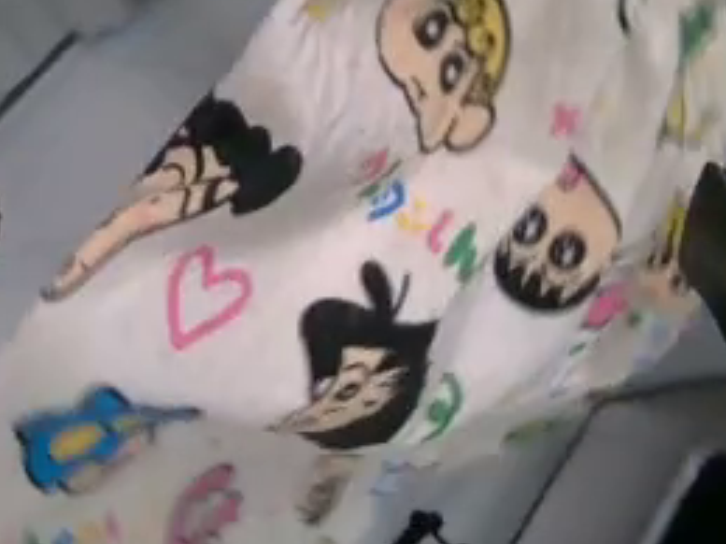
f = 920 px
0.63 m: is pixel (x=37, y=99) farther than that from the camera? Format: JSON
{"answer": true}

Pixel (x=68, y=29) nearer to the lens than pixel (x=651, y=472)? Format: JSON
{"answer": false}

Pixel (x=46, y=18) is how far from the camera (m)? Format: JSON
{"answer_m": 1.5}

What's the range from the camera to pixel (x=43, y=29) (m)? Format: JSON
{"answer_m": 1.5}

